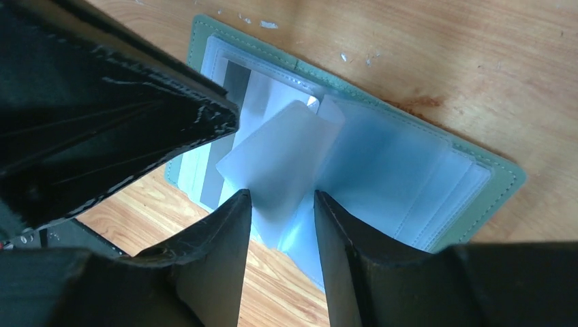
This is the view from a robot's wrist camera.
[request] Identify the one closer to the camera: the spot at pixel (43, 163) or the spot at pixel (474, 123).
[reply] the spot at pixel (43, 163)
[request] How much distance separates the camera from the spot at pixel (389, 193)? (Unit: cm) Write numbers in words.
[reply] thirteen centimetres
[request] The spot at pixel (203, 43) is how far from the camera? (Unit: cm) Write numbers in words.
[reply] fifteen centimetres
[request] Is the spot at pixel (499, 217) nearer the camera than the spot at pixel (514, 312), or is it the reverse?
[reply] the spot at pixel (514, 312)
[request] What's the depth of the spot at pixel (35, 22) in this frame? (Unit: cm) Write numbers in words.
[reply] six centimetres
